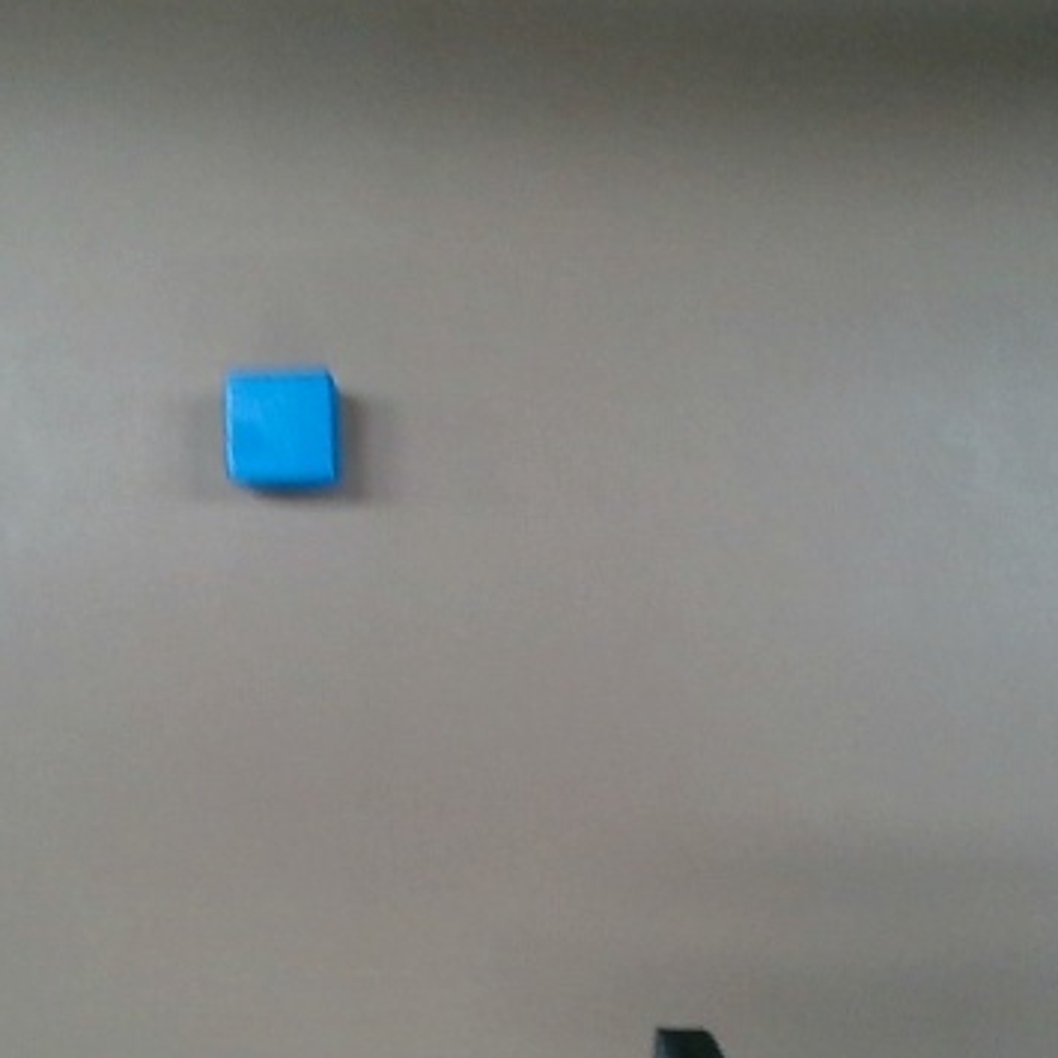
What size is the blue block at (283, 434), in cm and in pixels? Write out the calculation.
True size: about 5.2 cm
Edge pixels: (283, 371), (283, 487)
Apparent size = 487 - 371 = 116 px
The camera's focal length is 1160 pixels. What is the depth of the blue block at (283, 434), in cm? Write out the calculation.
Distance from the camera = focal length * true size / apparent size = 1160 * 5.2 / 116 = 52.0 cm
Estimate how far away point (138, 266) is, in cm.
56.3
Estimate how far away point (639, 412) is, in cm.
55.9
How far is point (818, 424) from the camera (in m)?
0.557
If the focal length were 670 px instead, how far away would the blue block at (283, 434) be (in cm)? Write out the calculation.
Distance from the camera = focal length * true size / apparent size = 670 * 5.2 / 116 = 30.0 cm
